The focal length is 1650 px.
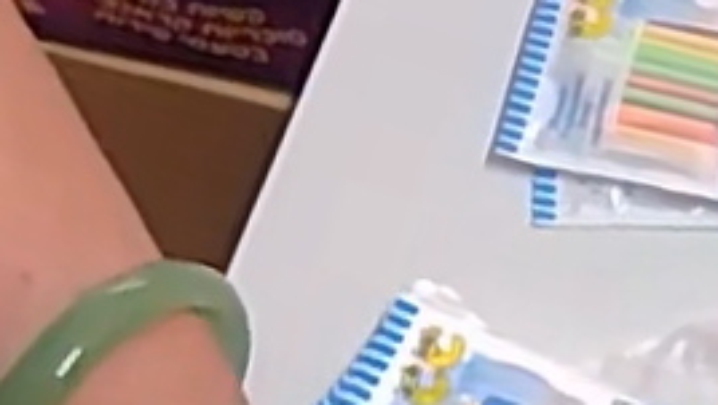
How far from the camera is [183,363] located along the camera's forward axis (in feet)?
1.155

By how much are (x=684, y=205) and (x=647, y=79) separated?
3.8 centimetres

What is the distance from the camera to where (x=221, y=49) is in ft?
2.462

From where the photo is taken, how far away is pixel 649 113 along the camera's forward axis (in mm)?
462

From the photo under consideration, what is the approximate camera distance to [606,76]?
1.545 feet

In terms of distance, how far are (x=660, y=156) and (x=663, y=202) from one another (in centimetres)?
1.3

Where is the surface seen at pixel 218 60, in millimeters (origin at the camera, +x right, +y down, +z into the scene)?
(-64, -65, 762)

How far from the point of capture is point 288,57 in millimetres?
740

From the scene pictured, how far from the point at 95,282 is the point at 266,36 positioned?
15.25 inches

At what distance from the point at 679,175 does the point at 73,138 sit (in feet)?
0.564

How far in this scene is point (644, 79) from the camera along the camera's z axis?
468mm

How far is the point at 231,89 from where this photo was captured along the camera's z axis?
0.775m

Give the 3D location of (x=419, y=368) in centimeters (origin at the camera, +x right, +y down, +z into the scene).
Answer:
(1.5, 4.2, 42.2)

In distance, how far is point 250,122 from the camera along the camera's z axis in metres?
0.779

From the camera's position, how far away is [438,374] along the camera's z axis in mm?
421

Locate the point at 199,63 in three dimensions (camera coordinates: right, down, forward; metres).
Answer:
(-0.073, -0.064, 0.767)

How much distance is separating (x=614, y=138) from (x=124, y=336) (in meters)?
0.170
